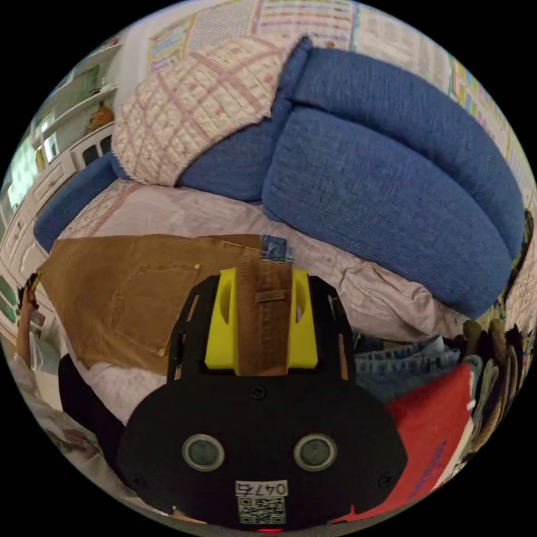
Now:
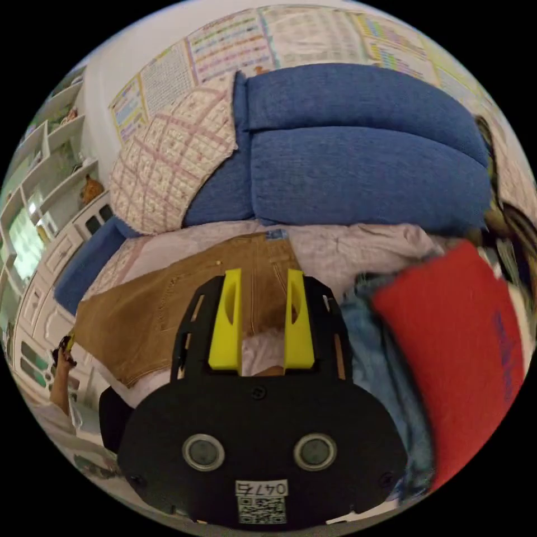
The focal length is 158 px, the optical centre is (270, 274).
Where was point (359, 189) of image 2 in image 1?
[393, 230]
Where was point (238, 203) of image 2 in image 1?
[246, 181]
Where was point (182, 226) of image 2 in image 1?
[176, 185]
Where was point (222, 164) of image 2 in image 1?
[244, 129]
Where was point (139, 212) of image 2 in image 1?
[134, 155]
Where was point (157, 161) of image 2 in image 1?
[169, 103]
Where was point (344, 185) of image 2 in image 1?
[380, 218]
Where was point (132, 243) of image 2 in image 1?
[121, 185]
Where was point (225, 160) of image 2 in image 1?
[248, 125]
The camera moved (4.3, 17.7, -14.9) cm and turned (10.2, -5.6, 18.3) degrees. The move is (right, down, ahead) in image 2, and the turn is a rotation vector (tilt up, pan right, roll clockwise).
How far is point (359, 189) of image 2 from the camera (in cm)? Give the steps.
Same point in image 1: (393, 230)
Lens distortion: too large to triangulate
Depth ≈ 65.9 cm
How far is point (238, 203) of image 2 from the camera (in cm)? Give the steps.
Same point in image 1: (246, 181)
Lens distortion: too large to triangulate
Depth ≈ 100.4 cm
